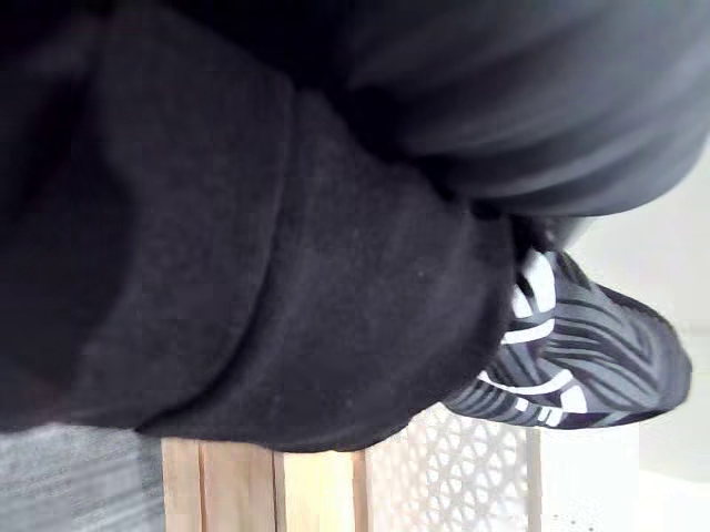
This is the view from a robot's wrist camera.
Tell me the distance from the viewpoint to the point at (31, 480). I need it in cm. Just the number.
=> 45.6
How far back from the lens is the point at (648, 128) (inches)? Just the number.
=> 2.1
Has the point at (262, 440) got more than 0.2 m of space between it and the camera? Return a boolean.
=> False
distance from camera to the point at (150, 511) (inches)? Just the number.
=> 21.9
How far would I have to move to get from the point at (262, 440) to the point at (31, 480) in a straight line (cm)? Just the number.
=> 63.3
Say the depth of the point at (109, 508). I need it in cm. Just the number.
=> 51.8
